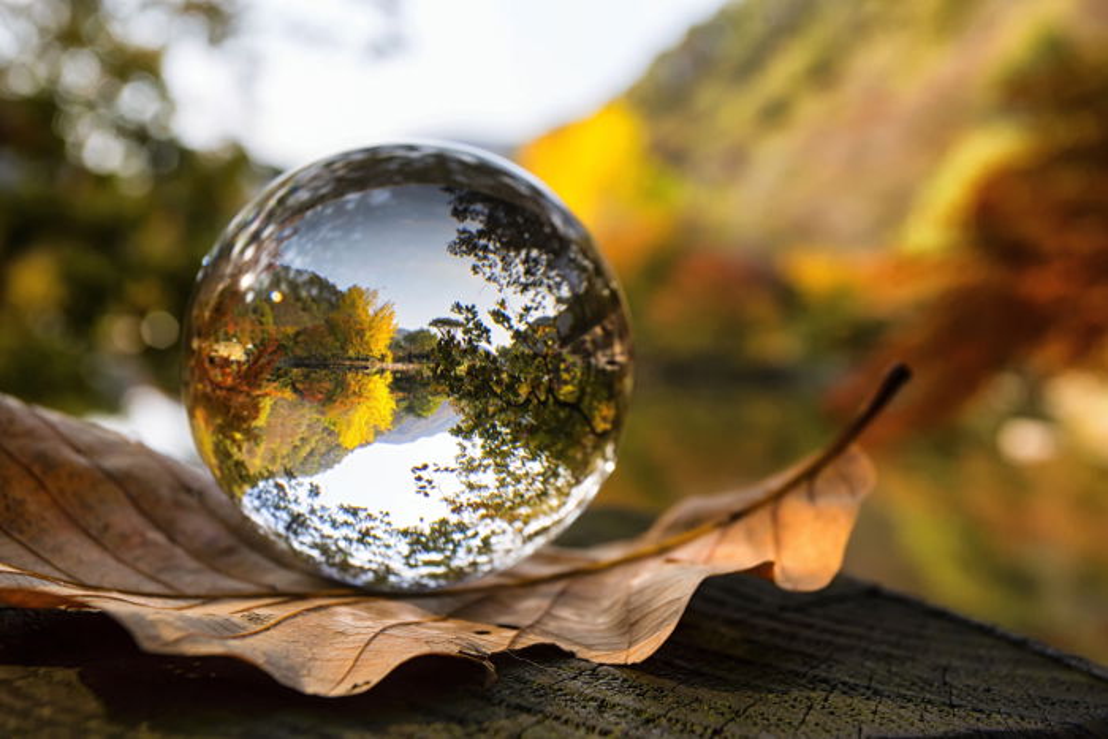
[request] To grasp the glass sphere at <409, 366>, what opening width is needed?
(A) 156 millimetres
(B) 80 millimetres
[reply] (B)
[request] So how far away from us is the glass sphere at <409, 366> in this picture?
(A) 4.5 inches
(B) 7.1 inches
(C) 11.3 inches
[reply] (B)
